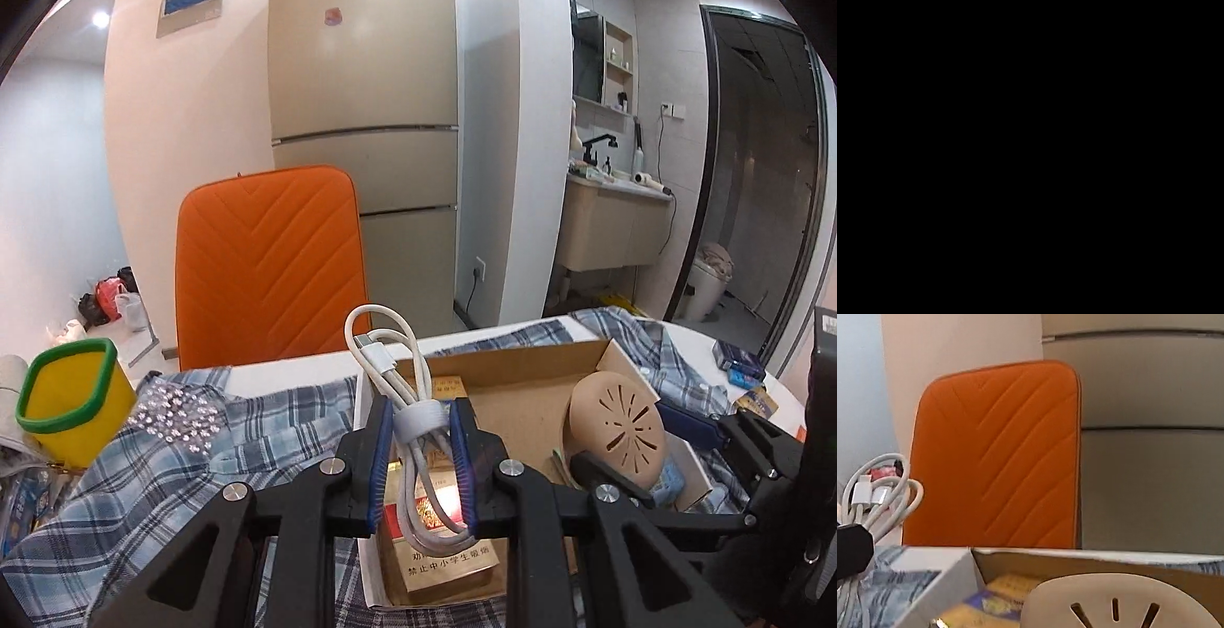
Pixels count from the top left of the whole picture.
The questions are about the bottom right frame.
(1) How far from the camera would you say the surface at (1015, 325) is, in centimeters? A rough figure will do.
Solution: 139 centimeters.
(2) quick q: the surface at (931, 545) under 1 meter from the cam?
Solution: Yep.
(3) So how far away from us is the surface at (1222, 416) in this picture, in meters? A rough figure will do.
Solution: 0.80 meters.
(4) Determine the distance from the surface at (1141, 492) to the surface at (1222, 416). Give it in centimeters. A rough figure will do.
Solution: 29 centimeters.
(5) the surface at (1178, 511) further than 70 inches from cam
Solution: Nope.
